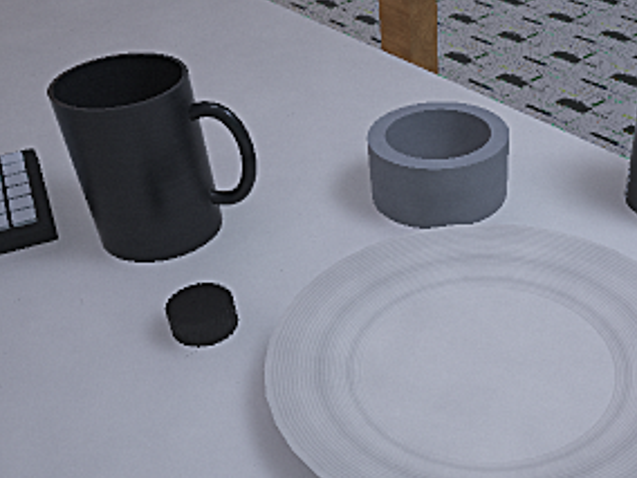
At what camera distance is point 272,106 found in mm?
761

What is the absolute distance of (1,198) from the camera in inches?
24.98

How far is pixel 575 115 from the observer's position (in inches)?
106.66

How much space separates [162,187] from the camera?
54.7cm

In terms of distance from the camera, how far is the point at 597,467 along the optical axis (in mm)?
365

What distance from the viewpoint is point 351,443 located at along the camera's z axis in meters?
0.399

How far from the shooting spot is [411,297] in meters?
0.501

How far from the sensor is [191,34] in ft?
3.039
